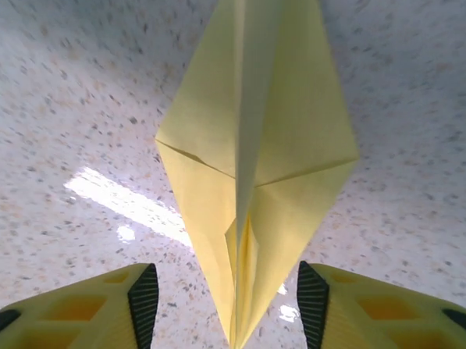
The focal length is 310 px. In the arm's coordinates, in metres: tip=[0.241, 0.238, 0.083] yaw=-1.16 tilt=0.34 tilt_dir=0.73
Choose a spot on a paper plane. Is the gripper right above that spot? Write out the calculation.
Paper plane: at (257, 147)
Spot straight below the gripper: (241, 217)
Offset right in the picture ≈ 0.008 m
Offset up in the picture ≈ 0.034 m
Picture right, in the arm's axes = (cos(yaw), sin(yaw)) = (cos(-1.16), sin(-1.16)) = (0.399, -0.917)
Picture up, in the arm's axes = (-sin(yaw), cos(yaw)) = (0.917, 0.399)
Move = offset right × picture right + offset up × picture up = 0.008 × (0.399, -0.917) + 0.034 × (0.917, 0.399) = (0.034, 0.006) m
Target = tip + move = (0.241, 0.238) + (0.034, 0.006) = (0.275, 0.244) m
Length of the move = √(0.034² + 0.006²) = 0.035 m
Lined up (within 0.02 m)? 0.035 ≥ 0.02, so no
